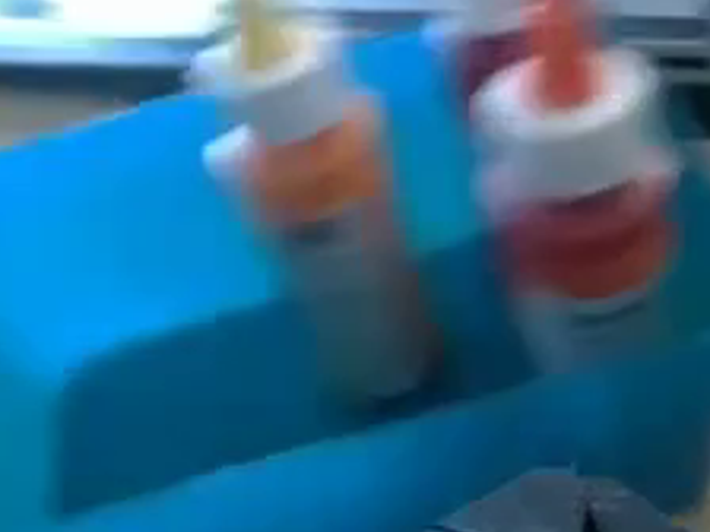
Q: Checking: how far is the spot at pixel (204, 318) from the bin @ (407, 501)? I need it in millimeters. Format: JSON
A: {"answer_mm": 145}
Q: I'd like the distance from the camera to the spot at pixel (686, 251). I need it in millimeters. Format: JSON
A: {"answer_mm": 201}
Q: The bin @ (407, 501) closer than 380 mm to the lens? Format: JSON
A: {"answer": true}
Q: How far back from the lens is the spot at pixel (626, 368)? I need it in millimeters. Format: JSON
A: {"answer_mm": 178}
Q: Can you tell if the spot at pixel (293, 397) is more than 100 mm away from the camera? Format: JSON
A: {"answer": true}
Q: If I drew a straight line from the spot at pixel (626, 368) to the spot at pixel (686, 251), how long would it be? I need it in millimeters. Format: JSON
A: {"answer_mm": 37}
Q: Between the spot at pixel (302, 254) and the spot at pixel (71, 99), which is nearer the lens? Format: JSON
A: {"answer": "spot at pixel (302, 254)"}
